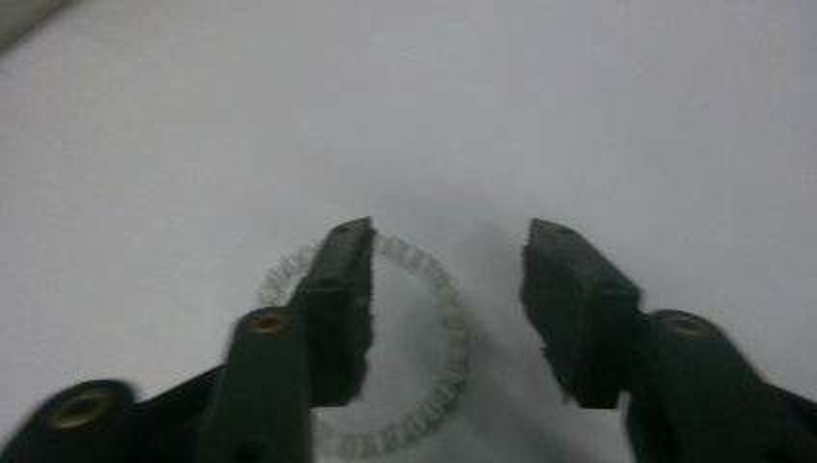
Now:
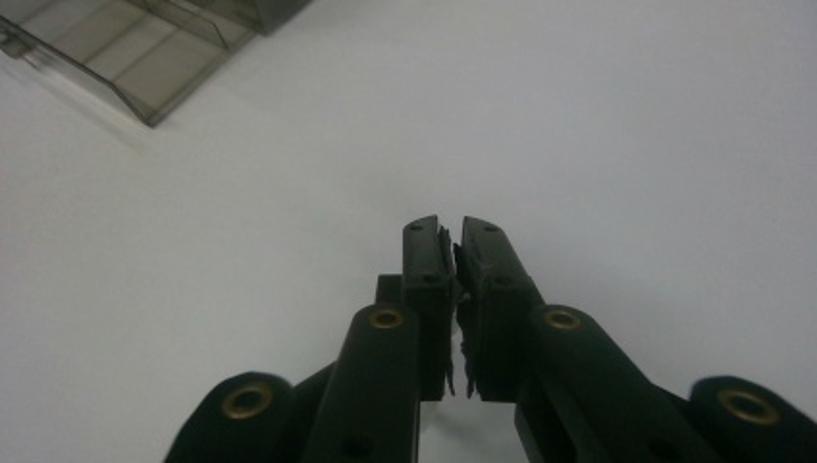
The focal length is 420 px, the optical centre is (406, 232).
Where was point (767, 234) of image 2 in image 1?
[697, 161]
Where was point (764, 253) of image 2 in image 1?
[693, 182]
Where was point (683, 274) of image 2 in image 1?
[603, 210]
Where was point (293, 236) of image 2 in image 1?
[139, 192]
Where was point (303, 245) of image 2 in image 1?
[149, 203]
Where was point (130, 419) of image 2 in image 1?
out of view
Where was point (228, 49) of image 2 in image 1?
out of view
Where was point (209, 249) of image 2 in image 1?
[28, 214]
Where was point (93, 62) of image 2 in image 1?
out of view
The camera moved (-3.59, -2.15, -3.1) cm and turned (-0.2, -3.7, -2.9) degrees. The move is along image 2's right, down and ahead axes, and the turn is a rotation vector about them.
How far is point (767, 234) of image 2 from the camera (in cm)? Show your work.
Match in image 1: (697, 161)
Lens distortion: small
Without the rotation = (697, 161) rotated by (0.2, 3.7, 2.9) degrees = (743, 172)
Parallax in y = 172 − 234 = -62 px
Pixels from centre = 172 − 232 = -60 px
Depth = (focal length × move down − pixels from centre × move ahead) ÷ parallax = (420 × (-2.15) − (-60) × (-3.1)) ÷ (-62) = (-903 − 186) ÷ (-62) = -1089 ÷ (-62) = 17.6 cm
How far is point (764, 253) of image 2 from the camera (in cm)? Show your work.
Match in image 1: (693, 182)
Lens distortion: small
Without the rotation = (693, 182) rotated by (0.2, 3.7, 2.9) degrees = (737, 194)
Parallax in y = 194 − 253 = -59 px
Pixels from centre = 194 − 232 = -38 px
Depth = (focal length × move down − pixels from centre × move ahead) ÷ parallax = (420 × (-2.15) − (-38) × (-3.1)) ÷ (-59) = (-903 − 117.8) ÷ (-59) = -1020.8 ÷ (-59) = 17.3 cm
